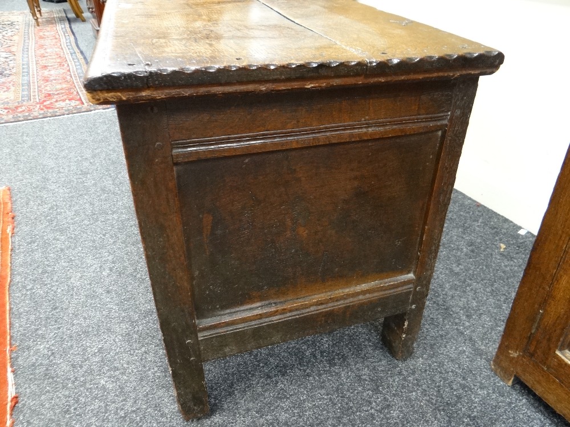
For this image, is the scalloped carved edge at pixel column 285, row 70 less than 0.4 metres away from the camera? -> no
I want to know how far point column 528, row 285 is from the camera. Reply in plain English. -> Point column 528, row 285 has a depth from the camera of 1.171 metres.
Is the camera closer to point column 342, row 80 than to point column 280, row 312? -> yes
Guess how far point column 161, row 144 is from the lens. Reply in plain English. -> The range from the camera to point column 161, row 144 is 0.899 metres.
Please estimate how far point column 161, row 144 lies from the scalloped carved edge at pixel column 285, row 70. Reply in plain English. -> The vector from point column 161, row 144 to the scalloped carved edge at pixel column 285, row 70 has a length of 0.199 metres.
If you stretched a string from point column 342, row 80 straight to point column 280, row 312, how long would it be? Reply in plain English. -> The direct distance between point column 342, row 80 and point column 280, row 312 works out to 0.424 metres.
